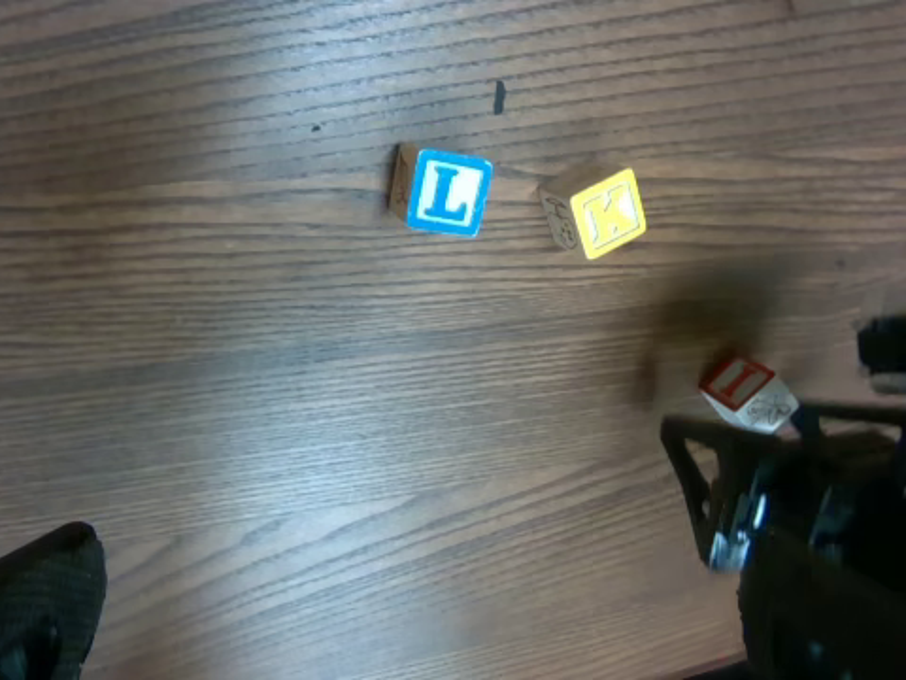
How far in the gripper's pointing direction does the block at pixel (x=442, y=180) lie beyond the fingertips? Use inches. 6.5 inches.
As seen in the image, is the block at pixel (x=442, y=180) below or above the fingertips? Above.
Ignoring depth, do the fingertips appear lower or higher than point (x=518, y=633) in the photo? Higher.
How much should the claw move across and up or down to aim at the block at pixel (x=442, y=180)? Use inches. Right 0.4 inches; up 1.0 inches.
